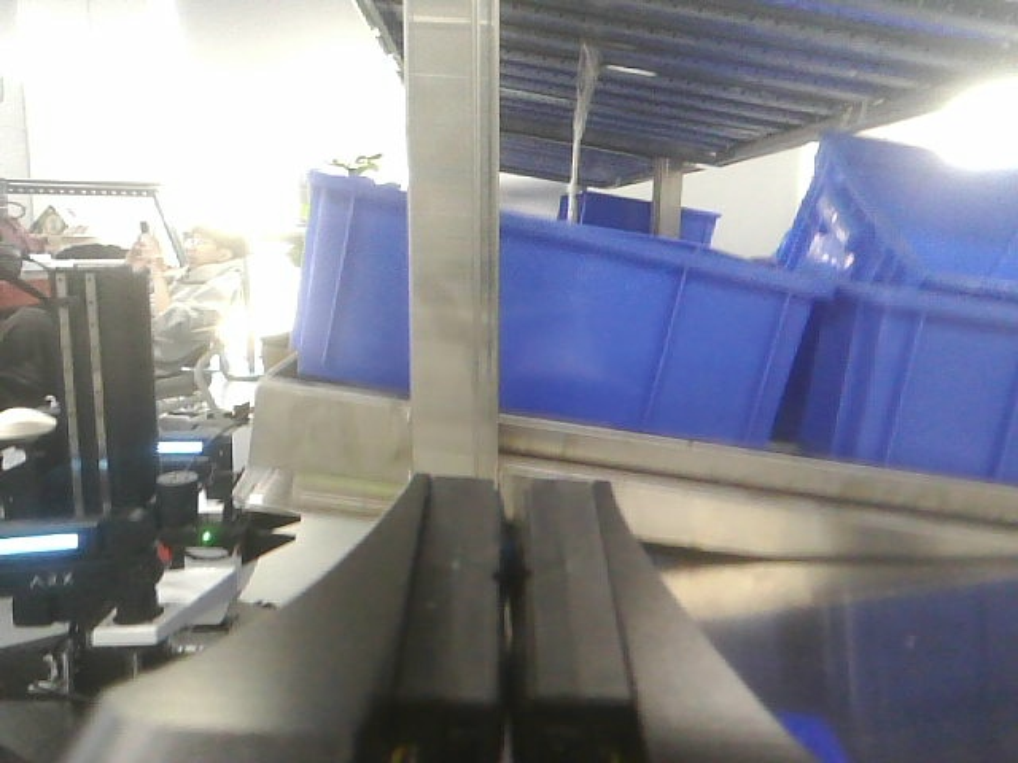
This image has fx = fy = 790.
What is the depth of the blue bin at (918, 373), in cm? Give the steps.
Real size ≈ 14.5 cm
Endpoints: (906, 467), (929, 293)
Apparent size = √((929 − 906)² + (467 − 293)²) = 176 px
Distance from the camera = focal length × real size ÷ apparent size = 790 × 14.5 ÷ 176 = 65.1 cm
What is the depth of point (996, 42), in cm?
78.8
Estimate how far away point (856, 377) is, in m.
0.659
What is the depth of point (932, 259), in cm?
85.2
